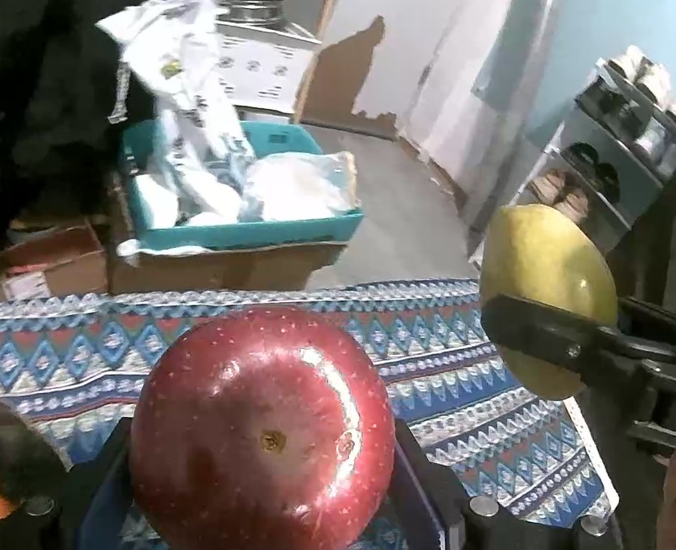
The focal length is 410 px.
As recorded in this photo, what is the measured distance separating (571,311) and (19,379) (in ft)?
1.260

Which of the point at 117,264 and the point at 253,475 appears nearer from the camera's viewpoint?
the point at 253,475

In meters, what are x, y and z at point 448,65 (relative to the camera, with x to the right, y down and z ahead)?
(0.559, -0.983, 1.712)

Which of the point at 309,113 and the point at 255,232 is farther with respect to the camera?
the point at 309,113

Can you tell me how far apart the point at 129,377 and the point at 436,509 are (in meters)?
0.287

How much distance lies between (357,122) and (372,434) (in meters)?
1.945

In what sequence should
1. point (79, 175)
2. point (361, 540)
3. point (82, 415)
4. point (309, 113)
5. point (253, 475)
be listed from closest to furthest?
point (253, 475) → point (82, 415) → point (361, 540) → point (79, 175) → point (309, 113)

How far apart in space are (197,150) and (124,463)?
20.74 inches

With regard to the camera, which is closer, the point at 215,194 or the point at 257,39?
the point at 215,194

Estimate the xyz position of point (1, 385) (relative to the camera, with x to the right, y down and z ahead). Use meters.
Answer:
(-0.280, 0.089, 0.249)

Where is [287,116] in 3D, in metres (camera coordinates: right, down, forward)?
(-0.092, -0.326, 0.795)

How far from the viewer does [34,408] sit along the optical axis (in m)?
0.253

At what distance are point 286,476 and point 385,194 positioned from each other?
1545mm

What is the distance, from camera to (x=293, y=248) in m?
0.626

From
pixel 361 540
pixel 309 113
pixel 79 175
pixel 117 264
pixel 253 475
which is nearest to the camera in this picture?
pixel 253 475

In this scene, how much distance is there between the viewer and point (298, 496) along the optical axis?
0.075 metres

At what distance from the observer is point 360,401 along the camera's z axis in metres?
0.091

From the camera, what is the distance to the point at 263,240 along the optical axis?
0.573 m

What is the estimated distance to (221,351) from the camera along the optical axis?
0.085 metres

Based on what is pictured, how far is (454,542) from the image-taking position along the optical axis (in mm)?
68

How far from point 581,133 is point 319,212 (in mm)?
1039

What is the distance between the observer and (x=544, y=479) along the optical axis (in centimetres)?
42.7

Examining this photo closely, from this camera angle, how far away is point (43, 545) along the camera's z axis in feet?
0.159
